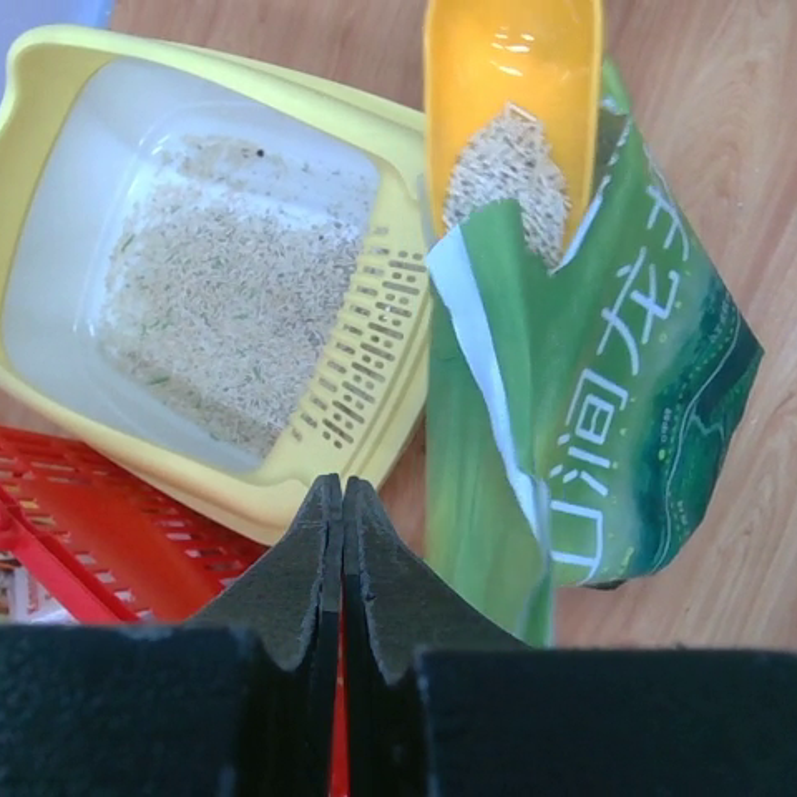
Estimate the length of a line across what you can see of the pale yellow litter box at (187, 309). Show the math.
True size ≈ 25.8 cm
Edge pixels: (132, 470), (272, 67)
Size in the image = sqrt((272 - 132)^2 + (470 - 67)^2) = 427 px
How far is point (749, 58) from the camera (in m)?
0.42
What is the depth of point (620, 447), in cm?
27.6
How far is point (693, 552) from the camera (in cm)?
42.1
